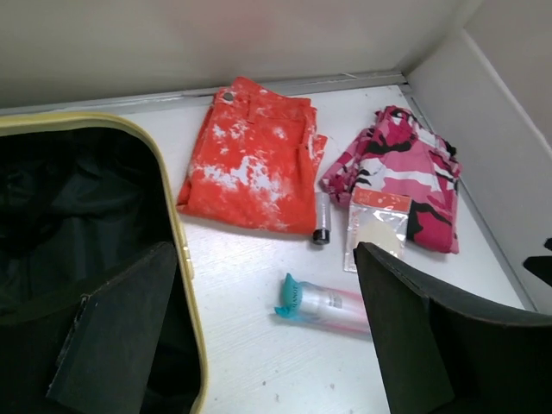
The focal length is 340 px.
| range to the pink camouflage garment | 0.691 m |
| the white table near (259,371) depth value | 0.491 m |
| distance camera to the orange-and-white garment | 0.584 m |
